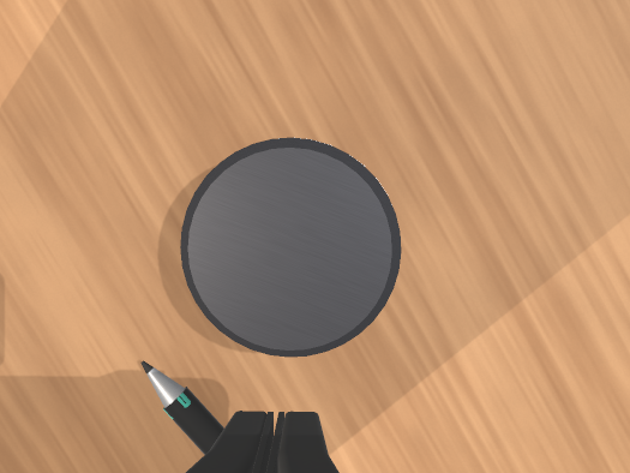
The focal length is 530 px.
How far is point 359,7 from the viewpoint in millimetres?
222

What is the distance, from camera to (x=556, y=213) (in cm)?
22.9

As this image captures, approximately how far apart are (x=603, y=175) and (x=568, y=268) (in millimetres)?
42

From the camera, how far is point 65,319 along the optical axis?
0.786 feet

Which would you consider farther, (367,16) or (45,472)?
(45,472)

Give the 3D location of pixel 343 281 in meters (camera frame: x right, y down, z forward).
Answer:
(0.011, 0.017, 0.199)

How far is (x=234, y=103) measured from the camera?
227 millimetres

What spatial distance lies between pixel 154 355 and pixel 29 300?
0.202 feet

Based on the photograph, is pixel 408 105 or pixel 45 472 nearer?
pixel 408 105

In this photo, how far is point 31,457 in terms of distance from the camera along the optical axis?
0.247 meters

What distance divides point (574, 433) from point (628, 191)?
0.111 m

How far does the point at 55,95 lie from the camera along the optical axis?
0.229 metres

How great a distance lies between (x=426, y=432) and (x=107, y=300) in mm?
157

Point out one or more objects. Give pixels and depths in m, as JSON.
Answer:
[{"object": "can", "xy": [291, 247], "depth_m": 0.198}, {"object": "marker", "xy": [185, 409], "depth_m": 0.229}]

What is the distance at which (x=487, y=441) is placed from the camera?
0.240 metres

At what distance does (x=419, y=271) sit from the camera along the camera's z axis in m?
0.233

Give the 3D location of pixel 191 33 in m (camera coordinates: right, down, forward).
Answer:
(-0.053, -0.087, 0.225)
